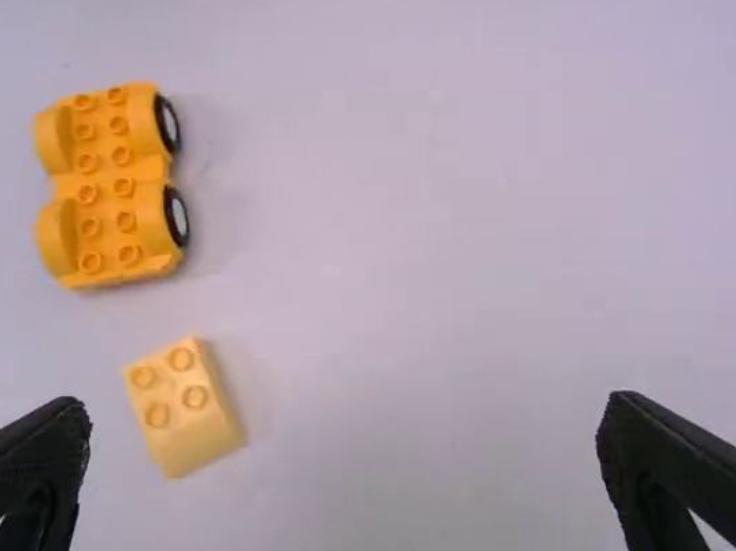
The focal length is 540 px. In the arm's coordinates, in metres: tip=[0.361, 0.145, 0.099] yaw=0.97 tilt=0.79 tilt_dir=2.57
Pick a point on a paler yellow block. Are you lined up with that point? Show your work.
Paler yellow block: pixel (185, 417)
Where the gripper would land if lowered vertically: (359, 421)
Offset right in the image ~ -0.067 m
Offset up in the image ~ 0.002 m
Image right, in the arm's axes = (cos(yaw), sin(yaw)) = (cos(0.97), sin(0.97)) = (0.565, 0.825)
Image up, in the arm's axes = (-sin(yaw), cos(yaw)) = (-0.825, 0.565)
Move = offset right * image right + offset up * image up = -0.067 * (0.565, 0.825) + 0.002 * (-0.825, 0.565) = (-0.040, -0.054) m
Goal = tip + move = (0.361, 0.145) + (-0.040, -0.054) = (0.321, 0.091) m
Length of the move = sqrt((-0.040)**2 + (-0.054)**2) = 0.067 m
Lined up (within 0.02 m)? 0.067 >= 0.02, so no
